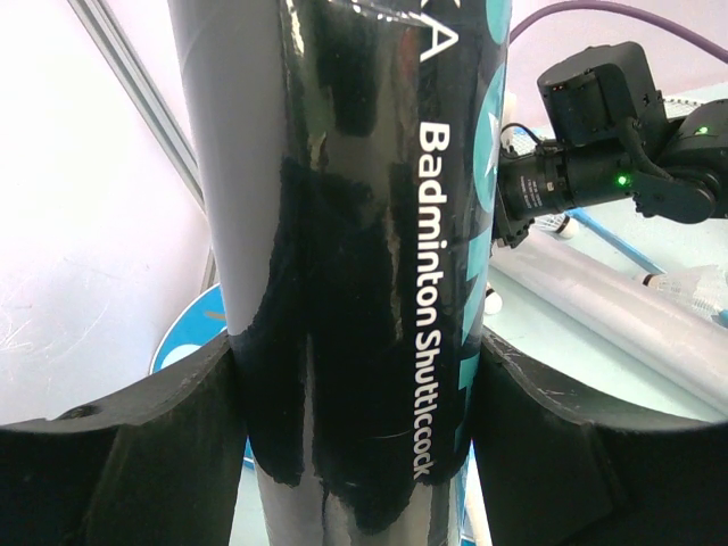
Input: Project the fingertip-to-tube located at (678, 344) vector onto the approach axis: how long is it?
A. 12.7 cm B. 25.6 cm C. 3.1 cm D. 6.3 cm
Output: A
Input: Tell me whether the tube located at (678, 344) is left or right of the end effector.
A. right B. left
Output: A
